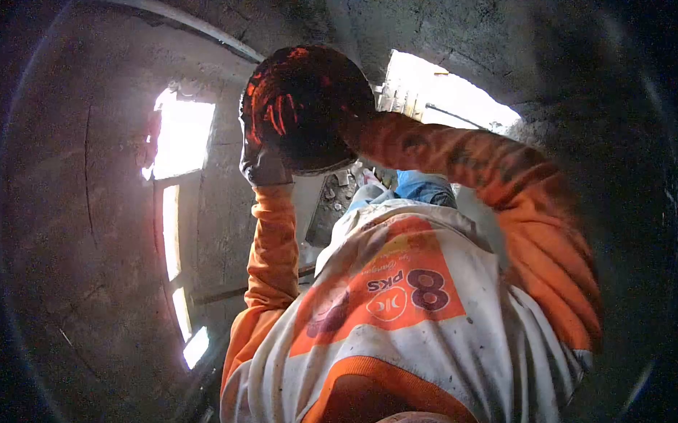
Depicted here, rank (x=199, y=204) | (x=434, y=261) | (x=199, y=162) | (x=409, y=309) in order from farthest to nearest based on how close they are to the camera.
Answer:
(x=199, y=204) > (x=199, y=162) > (x=434, y=261) > (x=409, y=309)

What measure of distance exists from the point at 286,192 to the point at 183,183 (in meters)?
0.398

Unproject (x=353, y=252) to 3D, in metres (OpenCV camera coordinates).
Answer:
(0.020, 0.059, 0.318)

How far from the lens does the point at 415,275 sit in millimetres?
206

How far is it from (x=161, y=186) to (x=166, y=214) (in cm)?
9.1

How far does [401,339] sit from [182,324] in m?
0.898

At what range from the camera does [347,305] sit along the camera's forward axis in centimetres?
20.7

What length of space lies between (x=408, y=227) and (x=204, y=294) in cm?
88.3

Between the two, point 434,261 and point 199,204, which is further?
point 199,204

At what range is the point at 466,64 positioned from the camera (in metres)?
0.610

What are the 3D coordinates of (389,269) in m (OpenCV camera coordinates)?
(0.056, 0.065, 0.238)

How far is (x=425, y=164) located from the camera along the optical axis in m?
0.245

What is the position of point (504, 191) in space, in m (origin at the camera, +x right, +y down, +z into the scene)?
(0.173, -0.023, 0.185)

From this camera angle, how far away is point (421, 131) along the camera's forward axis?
0.238m

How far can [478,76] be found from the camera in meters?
0.646

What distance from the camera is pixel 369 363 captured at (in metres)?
0.122

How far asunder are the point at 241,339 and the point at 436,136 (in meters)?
0.373

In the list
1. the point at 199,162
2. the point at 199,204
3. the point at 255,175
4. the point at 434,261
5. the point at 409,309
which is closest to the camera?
the point at 409,309

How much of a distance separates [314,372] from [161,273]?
615mm

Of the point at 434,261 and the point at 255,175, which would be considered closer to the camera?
the point at 434,261

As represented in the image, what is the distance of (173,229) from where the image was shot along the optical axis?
1.716ft

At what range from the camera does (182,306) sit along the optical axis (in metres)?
0.631
